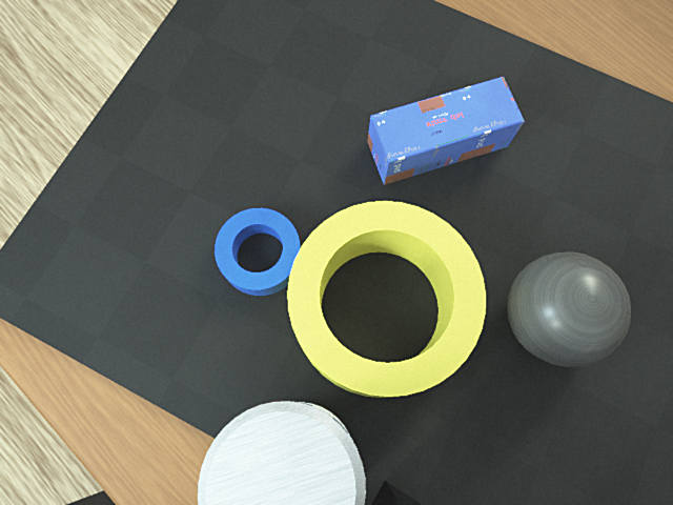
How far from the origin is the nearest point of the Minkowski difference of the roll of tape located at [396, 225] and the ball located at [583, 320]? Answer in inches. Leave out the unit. 0.7
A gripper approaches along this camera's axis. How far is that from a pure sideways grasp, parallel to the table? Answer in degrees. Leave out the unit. 74
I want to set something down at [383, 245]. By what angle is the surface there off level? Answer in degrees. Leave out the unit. 90
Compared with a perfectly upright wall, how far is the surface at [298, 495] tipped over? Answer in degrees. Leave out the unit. 90
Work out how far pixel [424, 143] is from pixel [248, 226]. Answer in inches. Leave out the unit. 4.8
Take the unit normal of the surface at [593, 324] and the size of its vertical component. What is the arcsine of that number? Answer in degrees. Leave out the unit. 67
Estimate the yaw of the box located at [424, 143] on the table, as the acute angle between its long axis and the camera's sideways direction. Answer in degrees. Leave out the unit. 18
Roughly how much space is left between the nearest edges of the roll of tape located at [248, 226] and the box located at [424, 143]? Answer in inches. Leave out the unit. 2.8
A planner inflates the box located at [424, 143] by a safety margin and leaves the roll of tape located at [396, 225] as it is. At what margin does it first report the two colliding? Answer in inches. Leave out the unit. 1.2
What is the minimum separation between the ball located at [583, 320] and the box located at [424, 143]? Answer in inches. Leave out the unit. 3.4
